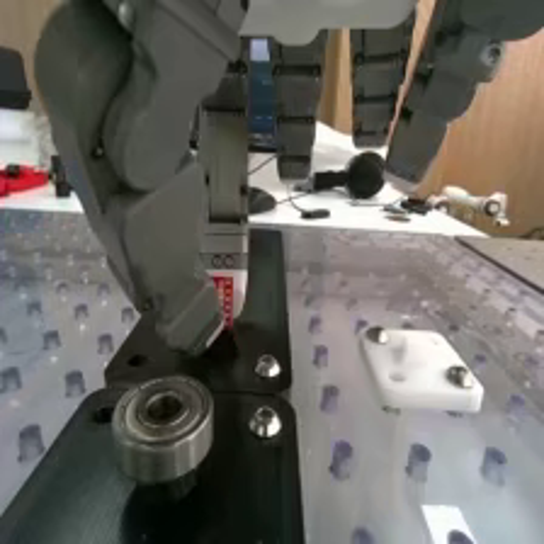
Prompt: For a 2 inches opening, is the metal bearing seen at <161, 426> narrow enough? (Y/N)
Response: Y

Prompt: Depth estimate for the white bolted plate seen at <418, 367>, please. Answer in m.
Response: Depth: 0.135 meters.

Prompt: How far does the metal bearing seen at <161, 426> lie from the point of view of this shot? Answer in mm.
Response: That's 77 millimeters.

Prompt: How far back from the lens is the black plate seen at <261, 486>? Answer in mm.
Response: Its depth is about 85 millimeters.

